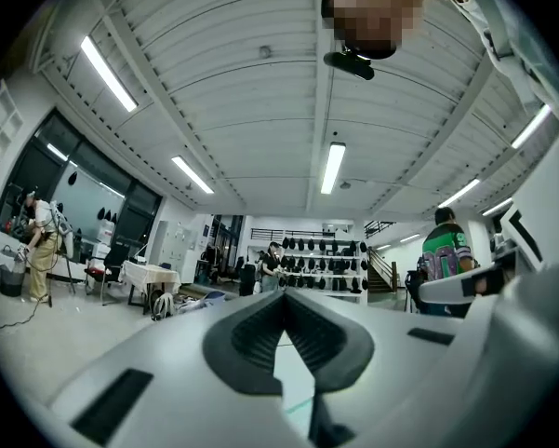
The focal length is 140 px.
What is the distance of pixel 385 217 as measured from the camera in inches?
142.48

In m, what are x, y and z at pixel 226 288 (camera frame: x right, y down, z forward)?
(-1.576, 1.909, 3.835)

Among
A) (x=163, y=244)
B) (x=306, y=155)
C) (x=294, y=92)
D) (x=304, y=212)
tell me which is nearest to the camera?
(x=294, y=92)

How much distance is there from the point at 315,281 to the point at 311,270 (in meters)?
0.276

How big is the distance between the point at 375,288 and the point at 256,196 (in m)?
5.650

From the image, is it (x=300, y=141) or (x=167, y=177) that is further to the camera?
(x=167, y=177)

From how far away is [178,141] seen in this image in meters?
1.909

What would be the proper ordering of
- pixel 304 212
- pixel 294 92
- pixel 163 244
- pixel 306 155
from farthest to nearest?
pixel 304 212 → pixel 163 244 → pixel 306 155 → pixel 294 92

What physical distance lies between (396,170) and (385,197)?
974 millimetres

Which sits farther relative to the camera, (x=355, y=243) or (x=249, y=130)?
(x=355, y=243)

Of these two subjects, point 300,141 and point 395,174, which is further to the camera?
point 395,174

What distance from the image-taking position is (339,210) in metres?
3.888

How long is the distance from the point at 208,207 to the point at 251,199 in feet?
4.837

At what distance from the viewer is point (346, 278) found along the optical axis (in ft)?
9.595

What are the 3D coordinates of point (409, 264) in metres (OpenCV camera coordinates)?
(5.409, 1.724, 4.463)

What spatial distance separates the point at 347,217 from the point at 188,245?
4586 mm

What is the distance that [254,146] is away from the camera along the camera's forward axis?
2086 millimetres

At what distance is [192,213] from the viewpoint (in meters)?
4.128

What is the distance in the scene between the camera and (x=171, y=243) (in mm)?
2994

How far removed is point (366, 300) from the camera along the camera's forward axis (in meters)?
2.790

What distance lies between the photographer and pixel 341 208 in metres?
3.887

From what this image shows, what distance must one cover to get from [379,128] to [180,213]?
4837 millimetres

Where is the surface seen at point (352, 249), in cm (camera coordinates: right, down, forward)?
(168.4, 58.8, 302.5)
